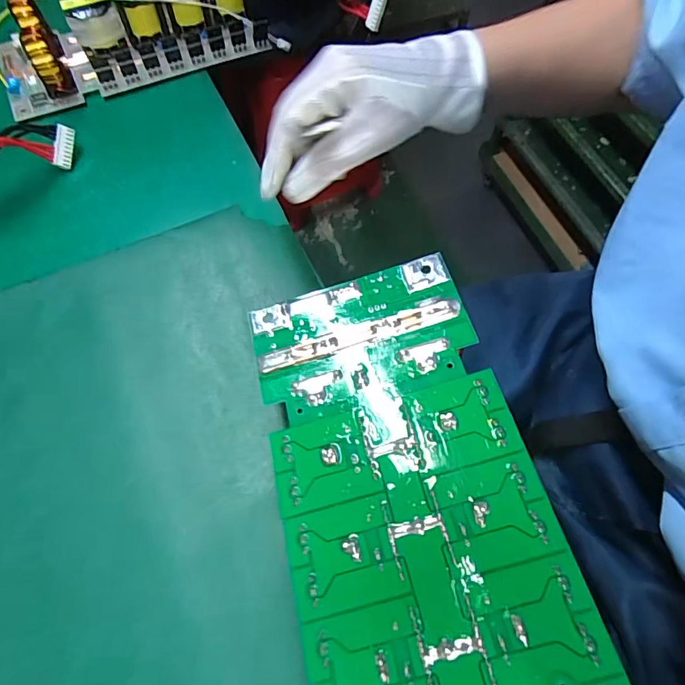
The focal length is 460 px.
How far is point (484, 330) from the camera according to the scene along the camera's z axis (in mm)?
446

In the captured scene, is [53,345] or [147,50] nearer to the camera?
[53,345]

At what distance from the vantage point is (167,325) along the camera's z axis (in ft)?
1.119

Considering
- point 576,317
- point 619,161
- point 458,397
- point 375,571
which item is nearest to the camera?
point 375,571

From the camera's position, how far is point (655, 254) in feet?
0.980

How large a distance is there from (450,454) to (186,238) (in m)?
0.272

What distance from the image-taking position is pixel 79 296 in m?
0.349

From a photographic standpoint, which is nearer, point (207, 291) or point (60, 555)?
point (60, 555)

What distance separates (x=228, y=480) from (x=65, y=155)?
1.054 feet

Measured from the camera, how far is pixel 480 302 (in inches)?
18.85

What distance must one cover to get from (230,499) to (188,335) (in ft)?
0.398

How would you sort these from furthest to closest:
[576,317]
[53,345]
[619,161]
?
1. [619,161]
2. [576,317]
3. [53,345]

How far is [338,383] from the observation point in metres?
0.268

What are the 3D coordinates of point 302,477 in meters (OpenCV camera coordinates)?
(-0.022, 0.071, 0.249)

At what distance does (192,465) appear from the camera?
0.982 ft

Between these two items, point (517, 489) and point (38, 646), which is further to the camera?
point (38, 646)

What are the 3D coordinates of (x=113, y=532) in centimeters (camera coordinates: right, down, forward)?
(-13.7, 11.3, 28.0)

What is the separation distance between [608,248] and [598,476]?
0.172m

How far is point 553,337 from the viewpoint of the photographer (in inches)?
17.13

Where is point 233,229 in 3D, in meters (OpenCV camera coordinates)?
(-0.091, -0.095, 0.377)

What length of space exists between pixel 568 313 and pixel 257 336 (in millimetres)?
307

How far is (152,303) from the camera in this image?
35.0cm

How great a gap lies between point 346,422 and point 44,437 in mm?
200
